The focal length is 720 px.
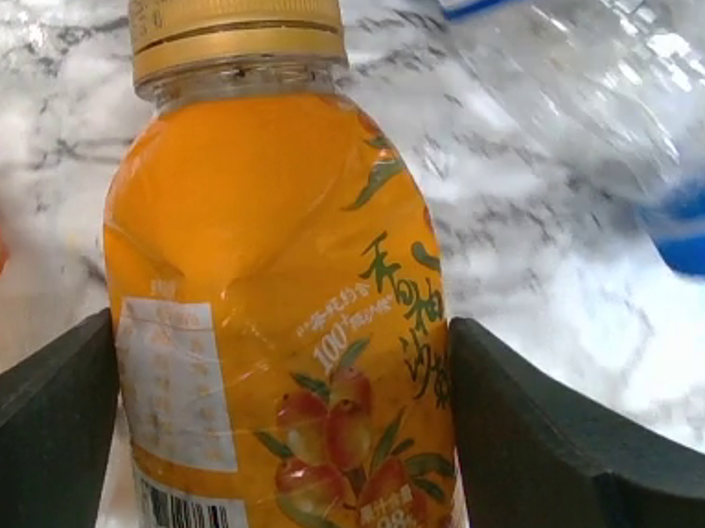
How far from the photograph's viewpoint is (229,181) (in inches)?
4.39

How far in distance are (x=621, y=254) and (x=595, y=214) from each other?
1.6 cm

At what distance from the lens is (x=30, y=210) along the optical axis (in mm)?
163

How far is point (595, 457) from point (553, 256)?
0.438ft

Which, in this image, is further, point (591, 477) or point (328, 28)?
point (328, 28)

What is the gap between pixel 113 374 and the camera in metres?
0.125

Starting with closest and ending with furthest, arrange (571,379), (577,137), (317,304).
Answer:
1. (317,304)
2. (577,137)
3. (571,379)

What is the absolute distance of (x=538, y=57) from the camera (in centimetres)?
15.5

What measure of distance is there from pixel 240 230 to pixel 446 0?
0.252 feet

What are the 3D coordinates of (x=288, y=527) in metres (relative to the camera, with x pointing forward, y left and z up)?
(0.112, 0.010, -0.041)

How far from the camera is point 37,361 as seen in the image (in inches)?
4.32

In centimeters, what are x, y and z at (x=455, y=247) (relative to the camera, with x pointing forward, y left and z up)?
(19.7, -2.8, 0.5)

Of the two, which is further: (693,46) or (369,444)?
(693,46)

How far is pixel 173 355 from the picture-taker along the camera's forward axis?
0.112m

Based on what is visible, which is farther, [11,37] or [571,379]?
[571,379]

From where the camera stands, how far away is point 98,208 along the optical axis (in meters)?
0.168

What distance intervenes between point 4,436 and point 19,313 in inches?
3.47

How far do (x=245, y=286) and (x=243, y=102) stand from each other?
0.032m

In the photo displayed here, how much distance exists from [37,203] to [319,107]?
0.081 metres

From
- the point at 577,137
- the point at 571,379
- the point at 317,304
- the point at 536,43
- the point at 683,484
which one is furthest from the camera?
the point at 571,379

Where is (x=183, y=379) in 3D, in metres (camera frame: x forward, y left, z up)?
(0.112, 0.027, -0.018)

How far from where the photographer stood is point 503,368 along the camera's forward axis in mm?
114

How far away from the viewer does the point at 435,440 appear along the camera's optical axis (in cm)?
12.5
